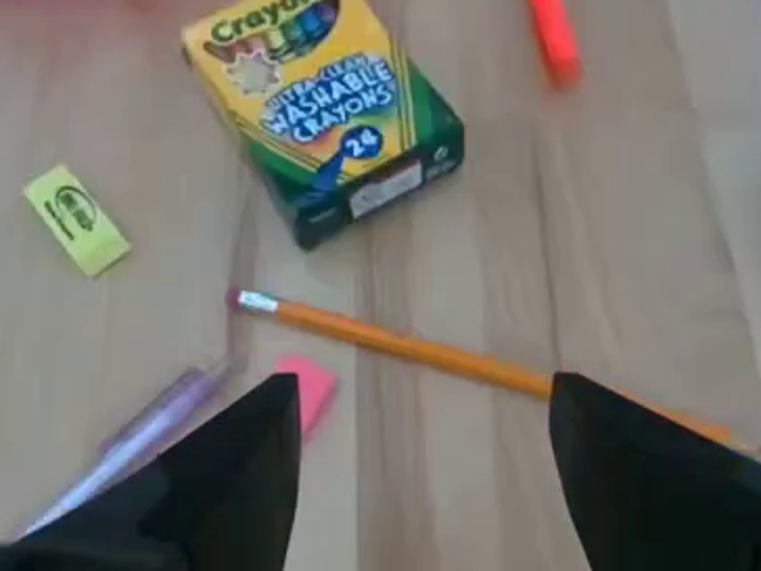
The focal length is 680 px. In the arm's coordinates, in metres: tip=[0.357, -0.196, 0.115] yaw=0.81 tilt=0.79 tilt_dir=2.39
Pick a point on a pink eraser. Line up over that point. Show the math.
Pink eraser: pixel (316, 383)
Going straight down, the gripper lands at: (402, 507)
Offset right in the image ≈ -0.029 m
Offset up in the image ≈ 0.040 m
Image right, in the arm's axes = (cos(yaw), sin(yaw)) = (cos(0.81), sin(0.81)) = (0.689, 0.724)
Image up, in the arm's axes = (-sin(yaw), cos(yaw)) = (-0.724, 0.689)
Move = offset right × image right + offset up × image up = -0.029 × (0.689, 0.724) + 0.040 × (-0.724, 0.689) = (-0.049, 0.007) m
Goal = tip + move = (0.357, -0.196) + (-0.049, 0.007) = (0.308, -0.189) m
Distance to move = √((-0.049)² + 0.007²) = 0.049 m
Lined up before the move (within 0.02 m)? 0.049 ≥ 0.02, so no
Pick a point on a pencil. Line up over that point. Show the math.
Pencil: pixel (452, 358)
Going straight down, the gripper lands at: (402, 507)
Offset right in the image ≈ 0.017 m
Offset up in the image ≈ 0.048 m
Image right, in the arm's axes = (cos(yaw), sin(yaw)) = (cos(0.81), sin(0.81)) = (0.689, 0.724)
Image up, in the arm's axes = (-sin(yaw), cos(yaw)) = (-0.724, 0.689)
Move = offset right × image right + offset up × image up = 0.017 × (0.689, 0.724) + 0.048 × (-0.724, 0.689) = (-0.023, 0.045) m
Goal = tip + move = (0.357, -0.196) + (-0.023, 0.045) = (0.334, -0.151) m
Distance to move = √((-0.023)² + 0.045²) = 0.051 m
Lined up before the move (within 0.02 m)? 0.051 ≥ 0.02, so no
